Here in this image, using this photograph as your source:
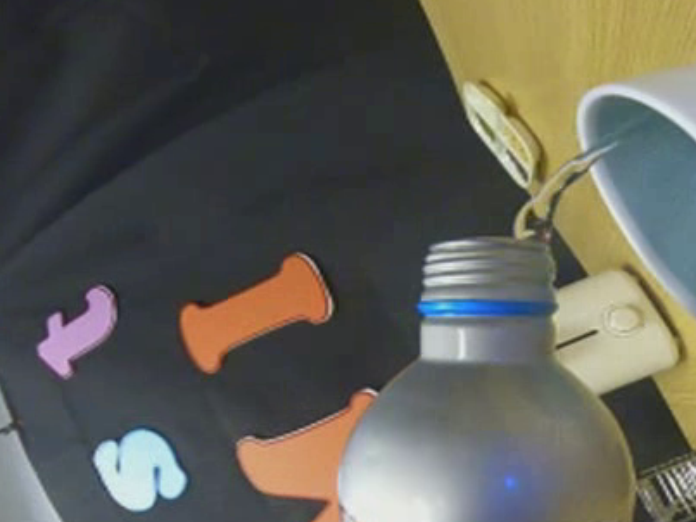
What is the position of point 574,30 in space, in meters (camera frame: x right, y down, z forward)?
(0.152, -0.214, 0.377)

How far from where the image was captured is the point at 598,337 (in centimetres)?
48.4

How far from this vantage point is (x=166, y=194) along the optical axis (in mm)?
1029

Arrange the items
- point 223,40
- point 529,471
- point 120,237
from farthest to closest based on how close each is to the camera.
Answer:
point 120,237
point 223,40
point 529,471

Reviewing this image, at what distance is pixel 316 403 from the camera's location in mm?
893

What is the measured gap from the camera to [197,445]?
94.7cm

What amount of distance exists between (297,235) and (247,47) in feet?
1.29

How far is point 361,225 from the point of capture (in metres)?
0.92

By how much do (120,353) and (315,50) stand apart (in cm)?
70.9

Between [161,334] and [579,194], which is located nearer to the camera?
[579,194]

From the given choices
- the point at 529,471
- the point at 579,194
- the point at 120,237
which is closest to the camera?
the point at 529,471

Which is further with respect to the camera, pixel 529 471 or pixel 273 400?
pixel 273 400

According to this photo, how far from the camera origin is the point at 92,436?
1023 millimetres

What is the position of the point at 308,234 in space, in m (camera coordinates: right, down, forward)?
(-0.066, -0.053, 0.945)

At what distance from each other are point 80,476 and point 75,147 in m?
0.75

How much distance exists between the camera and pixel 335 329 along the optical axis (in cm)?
90.5

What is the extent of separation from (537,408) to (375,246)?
81.5 centimetres

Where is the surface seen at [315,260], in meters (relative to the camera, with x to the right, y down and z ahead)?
(-0.054, -0.003, 0.933)

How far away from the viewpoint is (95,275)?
106.3cm

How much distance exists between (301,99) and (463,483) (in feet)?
3.19

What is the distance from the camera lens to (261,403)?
92.2cm

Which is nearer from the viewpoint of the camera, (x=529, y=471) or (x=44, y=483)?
(x=529, y=471)

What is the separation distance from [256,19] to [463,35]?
396mm
